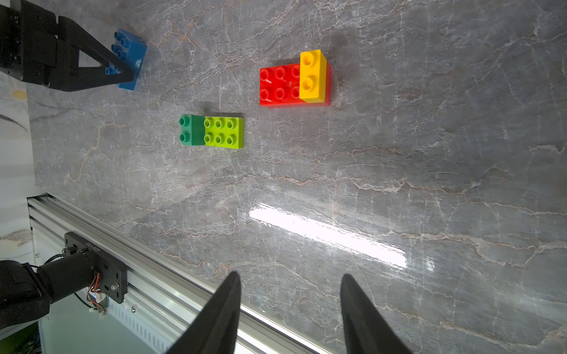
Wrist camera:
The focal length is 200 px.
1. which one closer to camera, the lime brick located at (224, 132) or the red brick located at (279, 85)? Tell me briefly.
The closer one is the red brick.
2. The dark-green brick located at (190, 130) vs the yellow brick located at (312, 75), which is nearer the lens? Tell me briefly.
The yellow brick is nearer.
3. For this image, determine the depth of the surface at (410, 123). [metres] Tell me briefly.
The surface at (410, 123) sits about 0.159 meters away.
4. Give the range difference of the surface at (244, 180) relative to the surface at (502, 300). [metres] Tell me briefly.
Close to 0.083 meters.
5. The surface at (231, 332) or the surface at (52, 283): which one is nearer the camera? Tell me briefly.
I'd say the surface at (231, 332).
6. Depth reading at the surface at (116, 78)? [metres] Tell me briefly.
0.262 meters, roughly.
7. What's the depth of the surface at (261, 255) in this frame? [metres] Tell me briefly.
0.231 meters, roughly.
